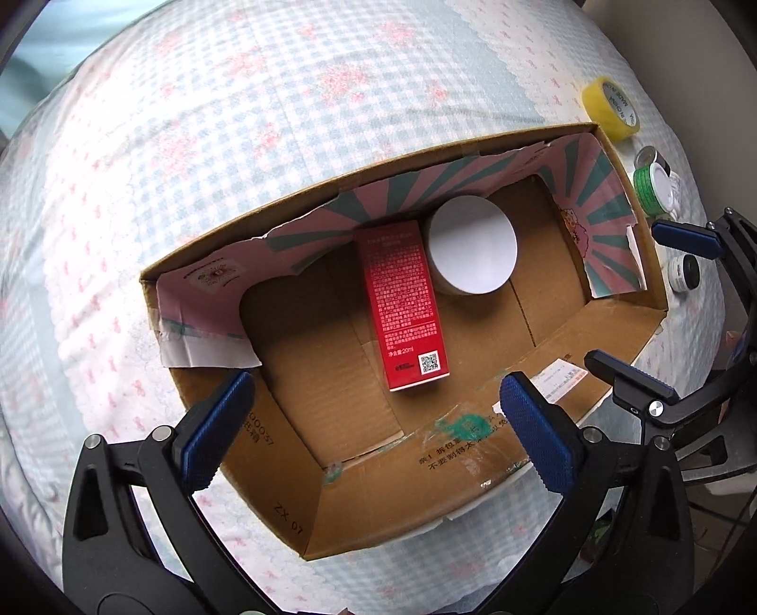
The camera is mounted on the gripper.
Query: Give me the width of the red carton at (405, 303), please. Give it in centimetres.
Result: Maybe 4.1 centimetres.
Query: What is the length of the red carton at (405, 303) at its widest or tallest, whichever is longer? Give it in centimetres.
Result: My estimate is 10.1 centimetres.
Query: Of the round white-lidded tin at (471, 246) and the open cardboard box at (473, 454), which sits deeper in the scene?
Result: The round white-lidded tin is farther.
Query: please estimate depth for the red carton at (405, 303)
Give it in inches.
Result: Approximately 7.0 inches.
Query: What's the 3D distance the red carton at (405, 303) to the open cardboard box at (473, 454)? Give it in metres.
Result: 0.101 metres
